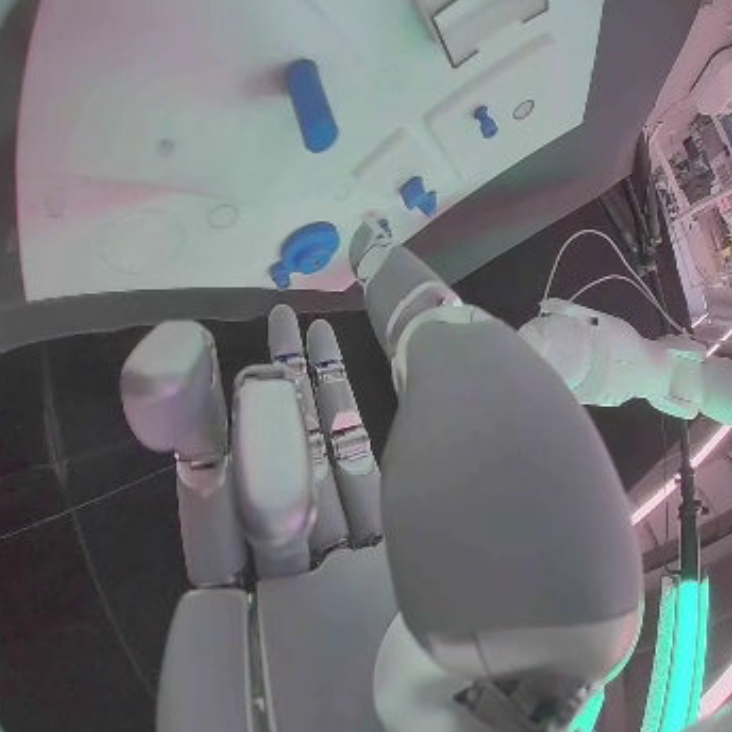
(1) how much further is the point at (571, 103) than the peg near (309, 105) from the cam
a) 17.7 centimetres
b) 71.7 centimetres
c) 8.8 centimetres
d) 35.6 centimetres
Solution: c
(2) camera to the point at (188, 247) distance pls
a) 38.0 centimetres
b) 11.1 centimetres
c) 20.6 centimetres
d) 70.3 centimetres
Solution: c
(3) Give an estimate of the distance between the gear near (303, 254) and the peg near (309, 105).
a) 34.4 centimetres
b) 49.4 centimetres
c) 23.9 centimetres
d) 16.6 centimetres
Solution: d
